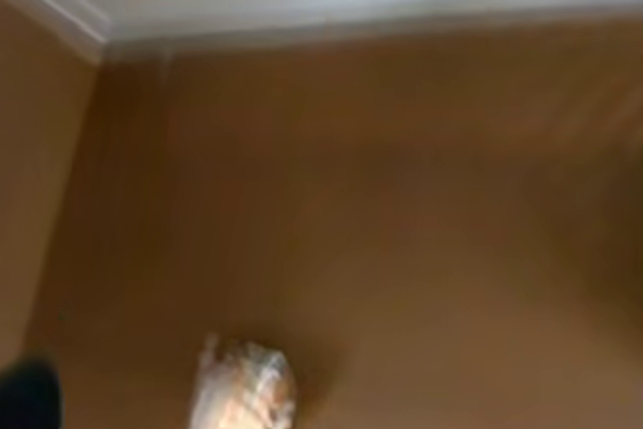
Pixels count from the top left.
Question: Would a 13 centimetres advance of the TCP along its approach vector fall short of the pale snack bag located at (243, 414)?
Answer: yes

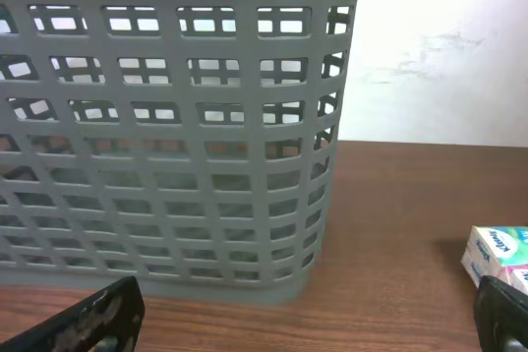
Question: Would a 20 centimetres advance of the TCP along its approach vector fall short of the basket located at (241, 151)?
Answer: no

